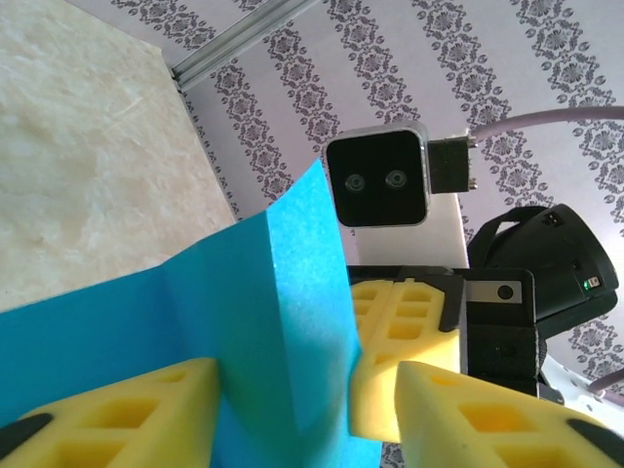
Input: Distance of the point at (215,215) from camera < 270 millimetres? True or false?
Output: false
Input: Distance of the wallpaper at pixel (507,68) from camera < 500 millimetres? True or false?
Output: false
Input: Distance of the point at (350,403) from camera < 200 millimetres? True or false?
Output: true
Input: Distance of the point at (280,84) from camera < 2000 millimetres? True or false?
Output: true
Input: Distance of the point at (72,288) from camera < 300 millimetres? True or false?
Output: false
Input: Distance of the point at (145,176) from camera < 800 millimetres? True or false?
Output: true
